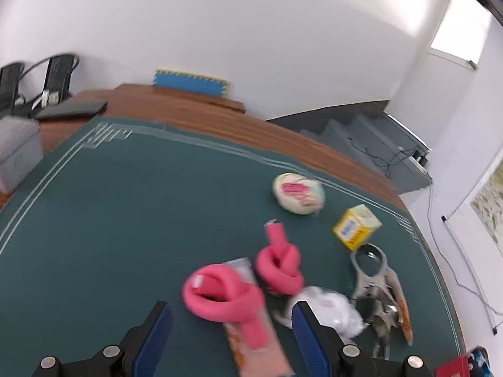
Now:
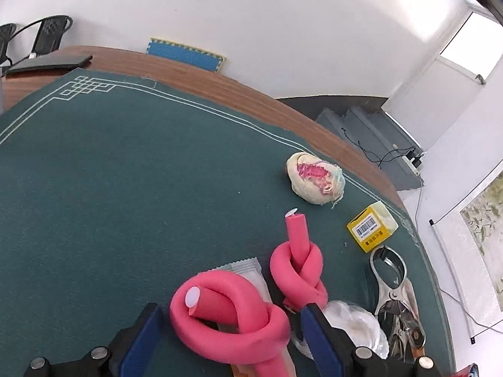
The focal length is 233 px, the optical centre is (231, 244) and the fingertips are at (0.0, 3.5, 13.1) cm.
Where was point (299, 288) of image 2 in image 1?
[276, 276]
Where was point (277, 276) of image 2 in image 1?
[260, 269]
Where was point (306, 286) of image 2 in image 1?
[283, 275]
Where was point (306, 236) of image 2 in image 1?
[284, 239]
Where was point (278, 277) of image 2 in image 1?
[260, 269]
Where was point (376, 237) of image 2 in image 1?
[358, 236]
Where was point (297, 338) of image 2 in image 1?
[280, 316]
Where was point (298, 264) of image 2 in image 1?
[279, 260]
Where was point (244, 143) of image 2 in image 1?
[240, 170]
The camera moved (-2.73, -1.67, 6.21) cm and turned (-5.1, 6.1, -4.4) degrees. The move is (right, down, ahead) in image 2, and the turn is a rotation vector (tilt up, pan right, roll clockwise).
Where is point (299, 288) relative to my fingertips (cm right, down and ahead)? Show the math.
Same point in image 1: (276, 276)
Lens distortion: small
Without the rotation = (276, 276) rotated by (5.1, -6.1, 4.4) degrees = (249, 257)
Disparity in x = 249 - 299 = -50 px
Pixels from centre = 249 - 231 = 18 px
Depth = (focal length · move right - pixels from centre · move ahead) / disparity = (233 · (-2.73) - 18 · 6.21) / (-50) = (-636.09 - 111.78) / (-50) = -747.87 / (-50) = 15.0 cm
Right of the camera ≈ 4.6 cm
Down from the camera ≈ 2.9 cm
Offset = (right, down, depth) - fingertips = (4.6, 2.9, 15.0) - (0.0, 3.5, 13.1) = (4.6, -0.6, 1.9) cm
Would the fingertips close on that exact spot? no
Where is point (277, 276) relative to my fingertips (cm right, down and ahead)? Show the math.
Same point in image 1: (260, 269)
Lens distortion: small
Without the rotation = (260, 269) rotated by (5.1, -6.1, 4.4) degrees = (234, 249)
Disparity in x = 234 - 277 = -43 px
Pixels from centre = 234 - 231 = 3 px
Depth = (focal length · move right - pixels from centre · move ahead) / disparity = (233 · (-2.73) - 3 · 6.21) / (-43) = (-636.09 - 18.63) / (-43) = -654.72 / (-43) = 15.2 cm
Right of the camera = (x - centre x) · depth / focal length = (277 - 231) · 15.2 / 233 = 3.0 cm
Down from the camera = (y - centre y) · depth / focal length = (276 - 244) · 15.2 / 233 = 2.1 cm
Offset = (right, down, depth) - fingertips = (3.0, 2.1, 15.2) - (0.0, 3.5, 13.1) = (3.0, -1.4, 2.1) cm
Would the fingertips close on that exact spot? no
